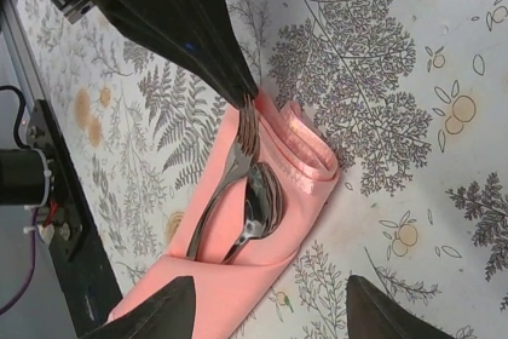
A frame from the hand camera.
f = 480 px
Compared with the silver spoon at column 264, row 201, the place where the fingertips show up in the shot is lower.
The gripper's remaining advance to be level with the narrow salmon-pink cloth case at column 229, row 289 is 0.074 meters.
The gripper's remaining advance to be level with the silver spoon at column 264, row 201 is 0.098 meters.
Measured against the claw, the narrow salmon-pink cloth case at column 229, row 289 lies left.
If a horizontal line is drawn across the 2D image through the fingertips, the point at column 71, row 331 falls below it.
